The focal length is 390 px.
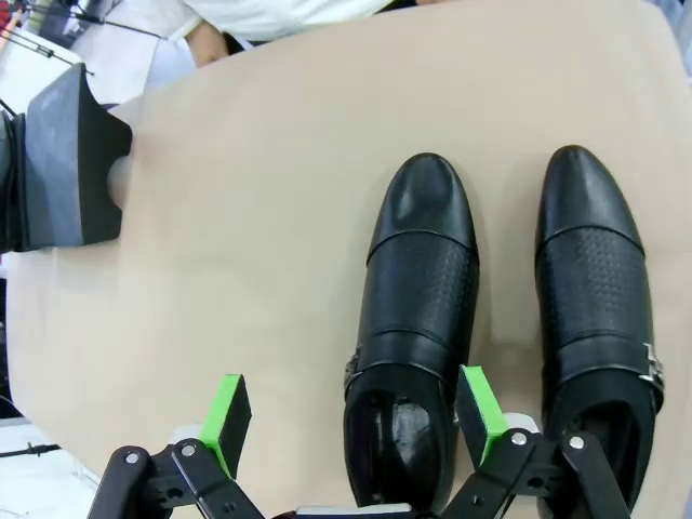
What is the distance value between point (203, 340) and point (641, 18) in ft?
1.807

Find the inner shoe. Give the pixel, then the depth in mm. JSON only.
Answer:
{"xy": [416, 314], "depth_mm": 234}

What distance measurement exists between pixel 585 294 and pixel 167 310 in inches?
16.24

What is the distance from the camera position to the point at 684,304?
217 mm

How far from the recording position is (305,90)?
36.9cm

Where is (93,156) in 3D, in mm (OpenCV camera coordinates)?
(-327, -142, 420)

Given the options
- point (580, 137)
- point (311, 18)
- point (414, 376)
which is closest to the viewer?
point (414, 376)

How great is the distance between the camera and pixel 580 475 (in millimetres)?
76

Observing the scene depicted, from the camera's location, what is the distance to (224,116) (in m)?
0.411

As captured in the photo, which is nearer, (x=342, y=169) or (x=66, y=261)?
(x=342, y=169)

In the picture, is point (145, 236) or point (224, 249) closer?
point (224, 249)

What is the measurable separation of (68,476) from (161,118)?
976 millimetres

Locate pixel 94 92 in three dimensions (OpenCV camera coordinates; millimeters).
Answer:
(-1826, -1257, 2234)

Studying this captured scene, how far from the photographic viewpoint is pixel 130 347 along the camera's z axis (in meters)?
0.446

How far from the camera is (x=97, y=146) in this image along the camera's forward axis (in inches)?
16.72

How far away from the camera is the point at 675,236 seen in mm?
224

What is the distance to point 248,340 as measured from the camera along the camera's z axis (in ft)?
1.209

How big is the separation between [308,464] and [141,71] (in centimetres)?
247.3

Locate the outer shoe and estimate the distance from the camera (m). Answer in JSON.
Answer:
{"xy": [595, 304], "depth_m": 0.194}
